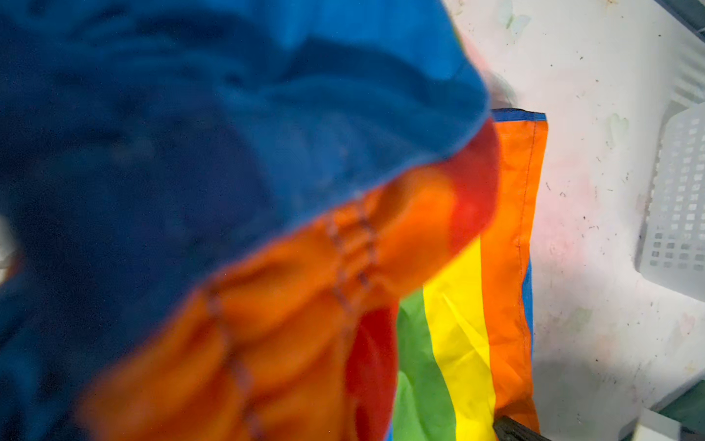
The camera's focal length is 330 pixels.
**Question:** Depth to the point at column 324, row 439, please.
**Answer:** Its depth is about 17.7 cm.

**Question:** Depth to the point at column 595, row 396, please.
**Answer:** Its depth is about 49.6 cm.

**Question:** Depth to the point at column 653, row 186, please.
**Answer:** Its depth is about 51.4 cm.

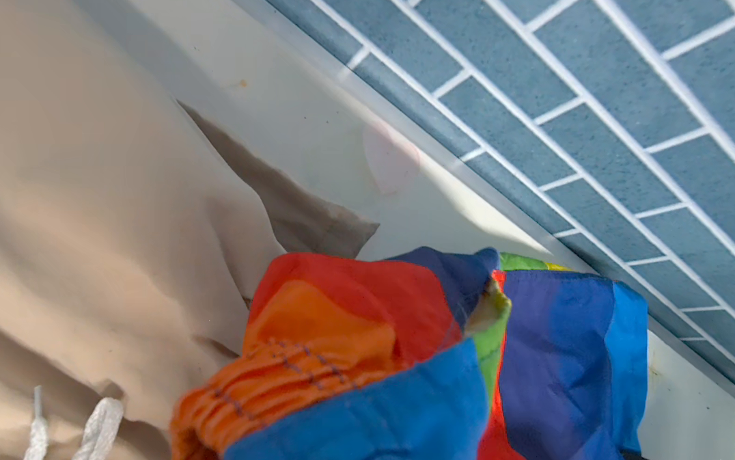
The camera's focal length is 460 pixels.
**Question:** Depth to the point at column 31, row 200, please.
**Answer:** Its depth is about 16.3 cm.

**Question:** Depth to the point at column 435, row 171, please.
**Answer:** Its depth is about 37.4 cm.

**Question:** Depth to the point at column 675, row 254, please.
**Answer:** Its depth is about 42.2 cm.

